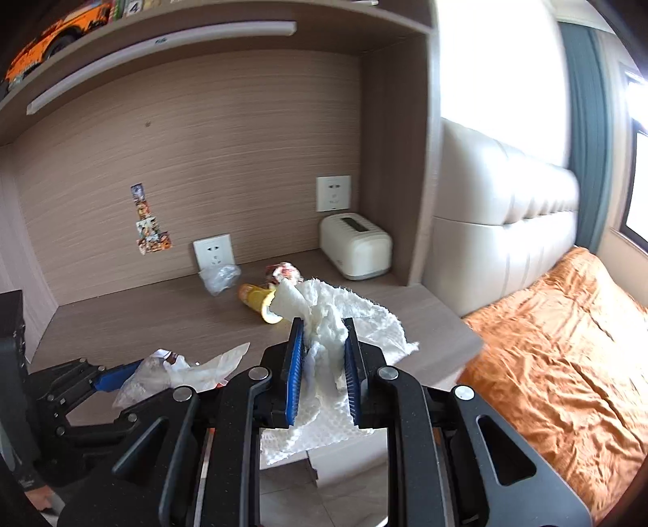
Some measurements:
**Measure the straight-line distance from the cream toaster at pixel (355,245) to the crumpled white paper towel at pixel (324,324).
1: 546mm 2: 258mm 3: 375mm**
3

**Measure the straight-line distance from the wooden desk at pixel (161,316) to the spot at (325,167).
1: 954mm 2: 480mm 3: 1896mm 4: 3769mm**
2

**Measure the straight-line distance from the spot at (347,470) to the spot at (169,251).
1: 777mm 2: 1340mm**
1

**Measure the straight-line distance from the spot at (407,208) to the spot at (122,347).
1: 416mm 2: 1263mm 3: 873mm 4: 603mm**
4

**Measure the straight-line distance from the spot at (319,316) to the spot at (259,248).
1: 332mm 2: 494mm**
2

